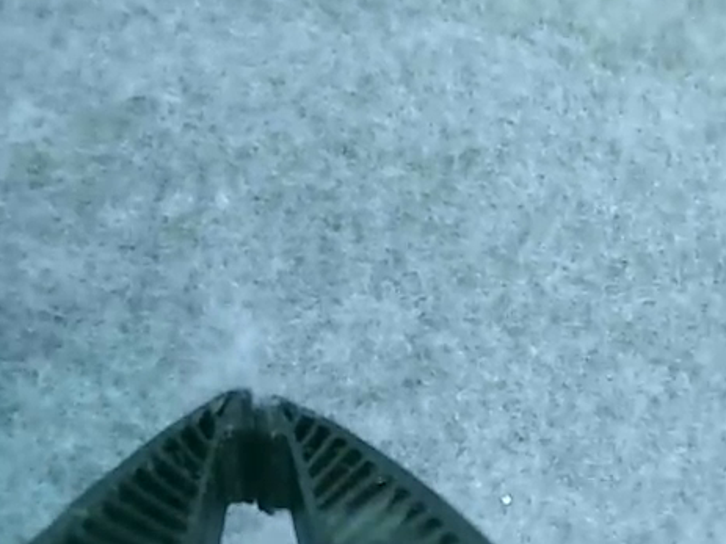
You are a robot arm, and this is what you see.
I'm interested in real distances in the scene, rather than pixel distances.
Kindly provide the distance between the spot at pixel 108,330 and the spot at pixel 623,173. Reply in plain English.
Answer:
~0.140 metres
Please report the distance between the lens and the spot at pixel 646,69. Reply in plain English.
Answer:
About 0.204 metres.
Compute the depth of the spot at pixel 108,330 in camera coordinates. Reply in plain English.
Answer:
It's 0.151 metres away.
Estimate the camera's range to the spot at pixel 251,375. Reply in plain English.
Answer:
0.159 metres.
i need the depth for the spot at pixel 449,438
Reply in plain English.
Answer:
Roughly 0.171 metres from the viewpoint.
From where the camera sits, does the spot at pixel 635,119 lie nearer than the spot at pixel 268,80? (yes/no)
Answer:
No.
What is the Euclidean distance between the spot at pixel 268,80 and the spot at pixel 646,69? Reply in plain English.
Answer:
Around 0.110 metres.
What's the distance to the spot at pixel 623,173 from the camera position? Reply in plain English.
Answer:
0.197 metres from the camera.
